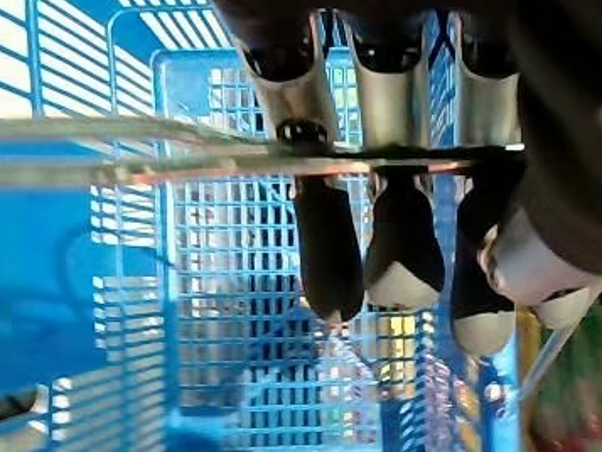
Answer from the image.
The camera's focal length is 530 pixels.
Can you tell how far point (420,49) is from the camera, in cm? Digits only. 12.0
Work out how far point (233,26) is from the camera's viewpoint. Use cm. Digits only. 10.0
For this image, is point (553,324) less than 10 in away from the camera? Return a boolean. true
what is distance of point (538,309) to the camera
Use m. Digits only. 0.110
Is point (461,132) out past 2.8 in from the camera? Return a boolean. true
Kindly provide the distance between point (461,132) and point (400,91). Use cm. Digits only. 2.1
